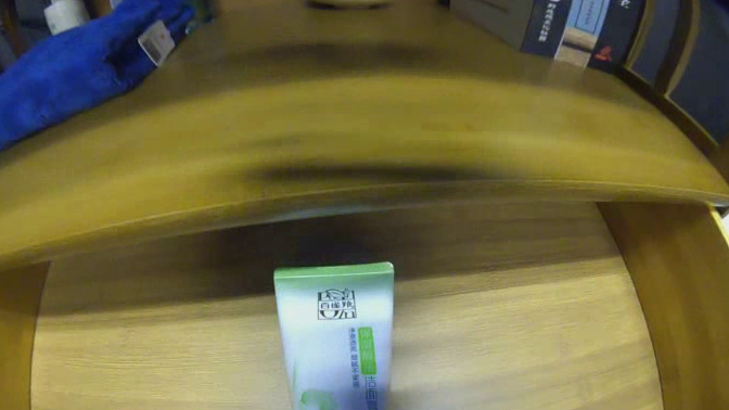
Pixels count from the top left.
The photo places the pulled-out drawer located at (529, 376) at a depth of 7.1 inches.
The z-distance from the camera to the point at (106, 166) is 5.6 inches.
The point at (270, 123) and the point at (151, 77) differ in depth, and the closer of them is the point at (270, 123).
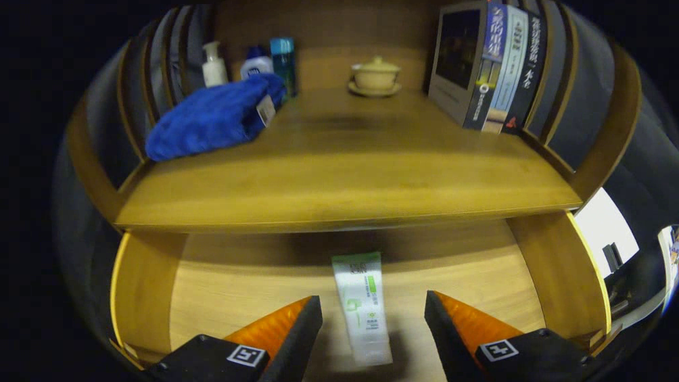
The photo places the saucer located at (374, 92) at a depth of 13.1 inches.
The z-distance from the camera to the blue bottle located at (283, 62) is 12.2 inches.
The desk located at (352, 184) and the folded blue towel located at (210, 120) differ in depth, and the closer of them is the desk.
